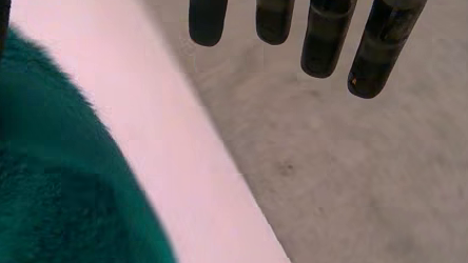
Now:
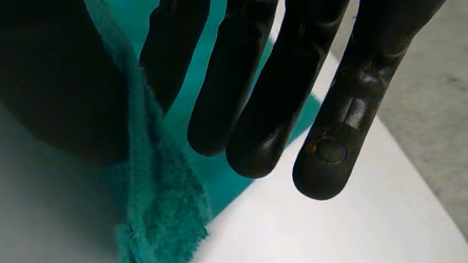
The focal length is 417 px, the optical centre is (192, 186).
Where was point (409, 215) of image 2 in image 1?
out of view
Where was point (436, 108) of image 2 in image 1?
out of view
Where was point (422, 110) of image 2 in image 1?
out of view
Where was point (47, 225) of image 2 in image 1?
out of view
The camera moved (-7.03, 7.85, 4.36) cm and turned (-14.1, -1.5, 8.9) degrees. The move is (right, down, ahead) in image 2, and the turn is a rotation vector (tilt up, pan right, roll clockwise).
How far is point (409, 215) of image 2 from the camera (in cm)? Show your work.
In image 1: out of view, so can't triangulate
Depth by eye ≈ 47.1 cm
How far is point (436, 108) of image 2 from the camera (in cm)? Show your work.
In image 1: out of view, so can't triangulate
Depth by eye ≈ 59.1 cm
